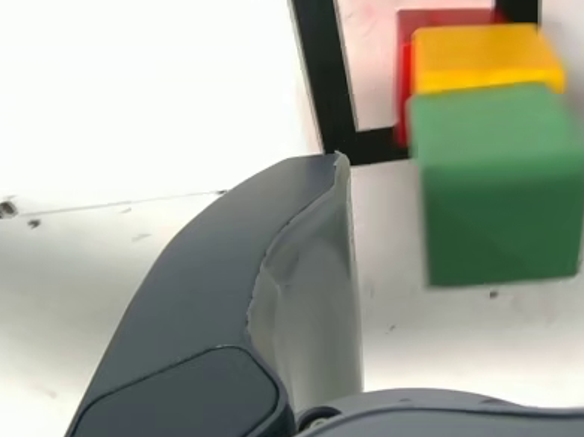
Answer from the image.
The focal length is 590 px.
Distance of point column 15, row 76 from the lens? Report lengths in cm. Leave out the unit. 26.3
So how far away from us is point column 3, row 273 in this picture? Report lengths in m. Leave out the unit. 0.334
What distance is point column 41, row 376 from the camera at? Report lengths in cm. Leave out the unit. 38.5
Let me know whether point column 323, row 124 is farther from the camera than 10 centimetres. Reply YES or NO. YES
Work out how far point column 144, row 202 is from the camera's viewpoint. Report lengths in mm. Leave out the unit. 295
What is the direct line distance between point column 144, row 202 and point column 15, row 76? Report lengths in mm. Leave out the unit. 79
